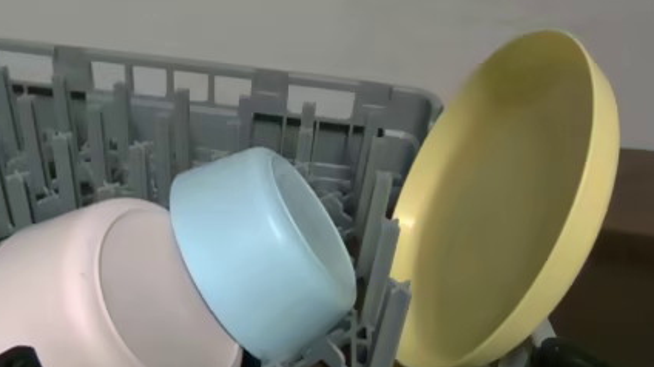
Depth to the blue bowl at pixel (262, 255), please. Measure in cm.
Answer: From where the picture was taken, the blue bowl at pixel (262, 255) is about 21.5 cm away.
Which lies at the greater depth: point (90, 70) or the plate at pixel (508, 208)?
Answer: Of point (90, 70) and the plate at pixel (508, 208), the one sitting further away is point (90, 70).
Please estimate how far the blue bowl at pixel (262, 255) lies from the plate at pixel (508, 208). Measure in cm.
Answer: The estimated distance from the plate at pixel (508, 208) to the blue bowl at pixel (262, 255) is 13.9 cm.
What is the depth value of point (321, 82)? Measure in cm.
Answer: From the lens, point (321, 82) is about 45.3 cm away.
